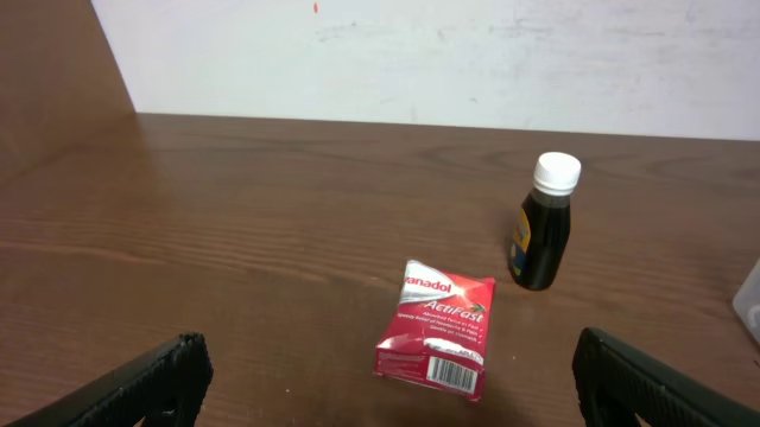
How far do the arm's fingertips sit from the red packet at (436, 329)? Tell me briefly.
163mm from the fingertips.
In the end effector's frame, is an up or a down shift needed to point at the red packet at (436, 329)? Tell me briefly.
Move the gripper down.
